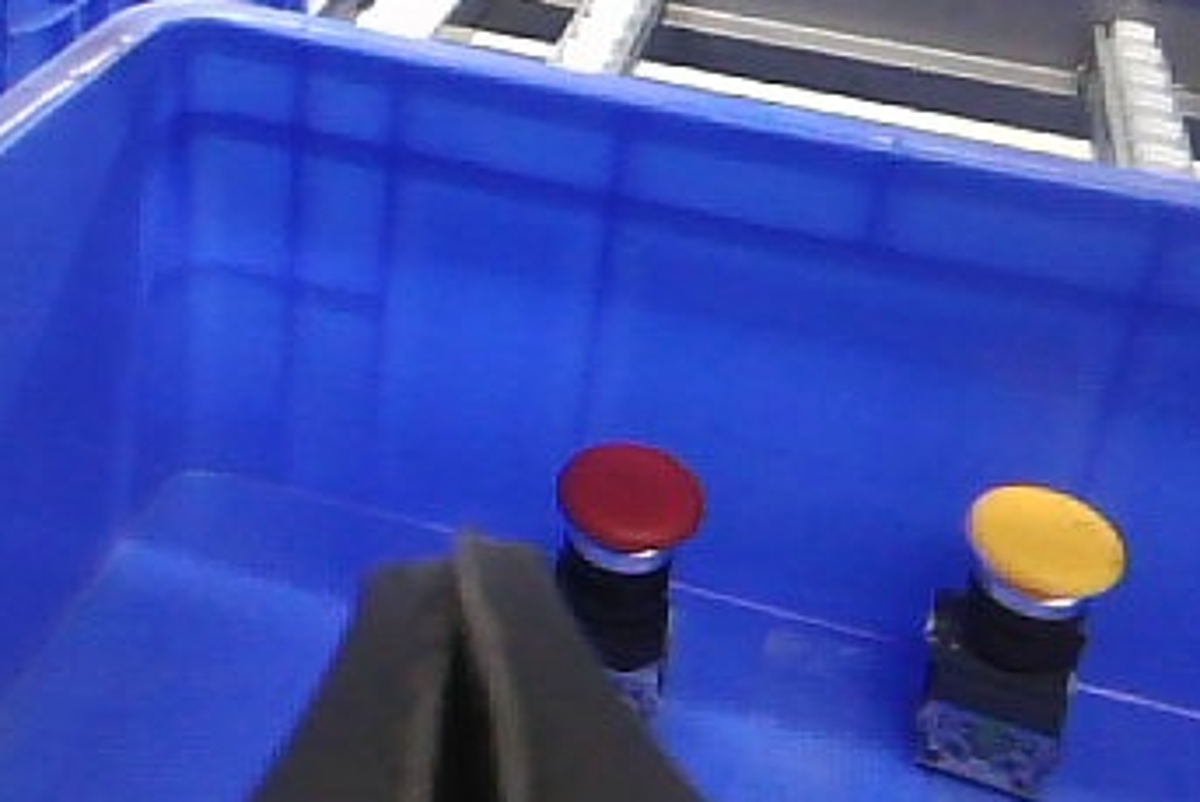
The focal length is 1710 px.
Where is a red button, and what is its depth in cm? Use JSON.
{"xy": [631, 499], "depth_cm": 43.0}
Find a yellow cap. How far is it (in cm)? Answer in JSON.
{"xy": [1044, 541], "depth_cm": 42.3}
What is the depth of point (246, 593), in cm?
49.3
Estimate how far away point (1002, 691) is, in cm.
43.5
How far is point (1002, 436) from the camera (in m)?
0.457
